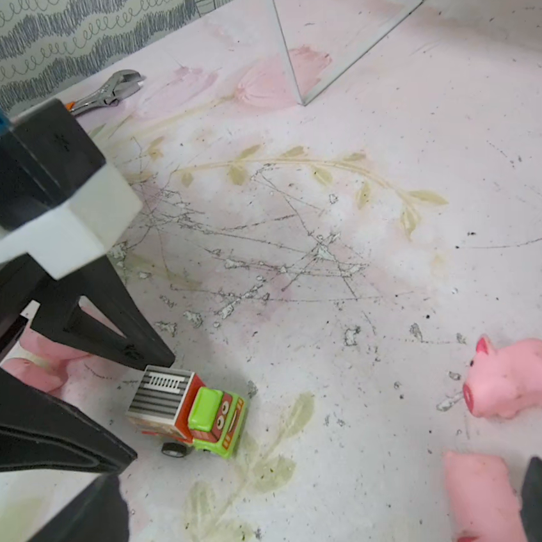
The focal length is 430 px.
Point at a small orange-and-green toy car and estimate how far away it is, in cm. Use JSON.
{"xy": [188, 412], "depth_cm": 21.6}
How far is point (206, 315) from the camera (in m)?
0.289
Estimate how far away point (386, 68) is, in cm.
42.1
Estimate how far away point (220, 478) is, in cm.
22.3
